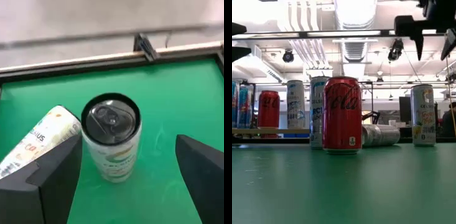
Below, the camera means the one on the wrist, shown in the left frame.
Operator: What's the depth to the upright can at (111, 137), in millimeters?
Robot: 171
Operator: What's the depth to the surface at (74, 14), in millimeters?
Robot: 1837
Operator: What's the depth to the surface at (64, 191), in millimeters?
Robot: 77
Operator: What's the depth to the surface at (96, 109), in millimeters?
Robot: 183
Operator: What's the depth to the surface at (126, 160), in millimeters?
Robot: 210
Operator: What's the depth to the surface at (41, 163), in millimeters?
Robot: 72
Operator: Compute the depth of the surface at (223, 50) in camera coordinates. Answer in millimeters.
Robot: 405
